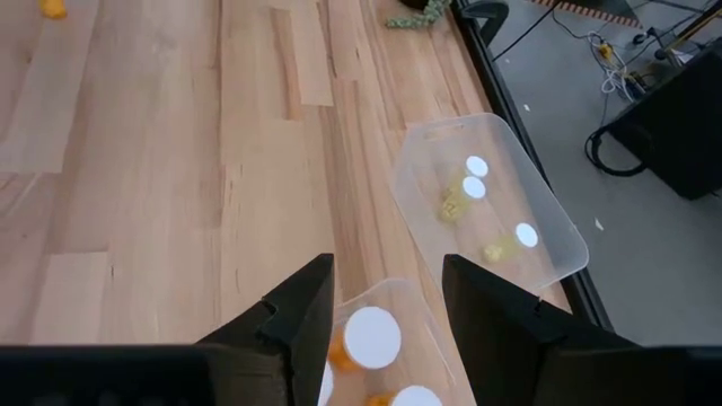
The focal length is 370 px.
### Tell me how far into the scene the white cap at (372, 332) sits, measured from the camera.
I'd estimate 10.9 inches.

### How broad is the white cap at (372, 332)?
I'd put it at 1.7 inches.

